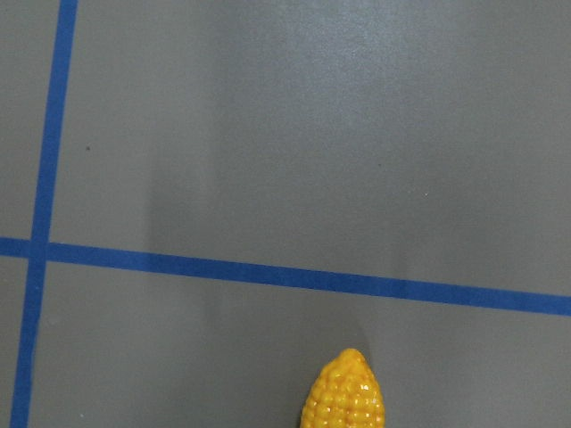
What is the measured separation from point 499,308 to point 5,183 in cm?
27.0

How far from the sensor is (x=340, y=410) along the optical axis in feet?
0.587

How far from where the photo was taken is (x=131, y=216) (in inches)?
8.64

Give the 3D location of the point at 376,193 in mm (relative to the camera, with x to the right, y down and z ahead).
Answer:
(48, -10, 215)

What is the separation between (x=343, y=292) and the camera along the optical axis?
21.4 cm

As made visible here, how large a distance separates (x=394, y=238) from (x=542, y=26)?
0.135 m

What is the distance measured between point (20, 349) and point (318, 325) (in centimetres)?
16.1

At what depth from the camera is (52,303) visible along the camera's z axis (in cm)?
22.0

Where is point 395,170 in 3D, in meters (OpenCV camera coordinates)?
(0.057, -0.022, 0.215)

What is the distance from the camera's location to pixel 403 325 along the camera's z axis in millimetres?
213

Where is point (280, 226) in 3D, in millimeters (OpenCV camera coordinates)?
(-3, 7, 216)

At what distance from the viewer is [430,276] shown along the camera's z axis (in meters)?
0.213

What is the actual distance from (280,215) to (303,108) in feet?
0.190

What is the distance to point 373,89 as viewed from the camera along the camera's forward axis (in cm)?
21.6

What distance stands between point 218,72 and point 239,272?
10.7 centimetres

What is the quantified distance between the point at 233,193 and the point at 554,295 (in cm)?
17.4

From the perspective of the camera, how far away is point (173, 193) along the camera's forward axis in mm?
219

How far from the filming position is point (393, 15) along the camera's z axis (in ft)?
0.710
